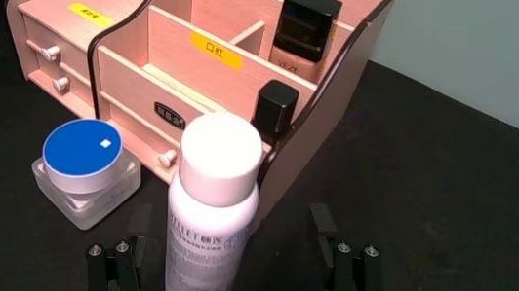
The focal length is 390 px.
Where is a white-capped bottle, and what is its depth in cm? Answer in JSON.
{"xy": [213, 189], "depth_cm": 15.8}
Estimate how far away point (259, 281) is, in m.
0.26
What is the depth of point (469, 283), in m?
0.27
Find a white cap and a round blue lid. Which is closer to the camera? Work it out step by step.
White cap: at (221, 145), depth ≈ 16.2 cm
Round blue lid: at (83, 147), depth ≈ 26.6 cm
Depths: 16.2 < 26.6
Closer to the camera: white cap
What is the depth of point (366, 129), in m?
0.38
